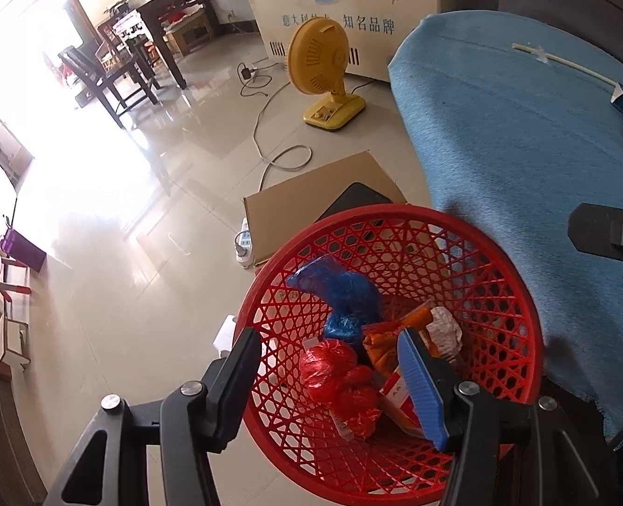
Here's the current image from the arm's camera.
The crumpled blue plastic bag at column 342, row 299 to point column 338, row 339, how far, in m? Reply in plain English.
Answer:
My estimate is 0.037 m.
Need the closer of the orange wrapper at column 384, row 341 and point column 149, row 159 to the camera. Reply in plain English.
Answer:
That's the orange wrapper at column 384, row 341.
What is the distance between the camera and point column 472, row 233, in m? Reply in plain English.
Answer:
Roughly 0.203 m from the viewpoint.
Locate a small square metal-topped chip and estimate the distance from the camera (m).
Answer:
This photo doesn't show any small square metal-topped chip.
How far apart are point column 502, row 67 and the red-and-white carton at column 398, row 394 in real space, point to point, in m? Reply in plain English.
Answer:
Somewhere around 0.379 m.
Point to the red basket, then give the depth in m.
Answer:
column 505, row 266, 0.184 m
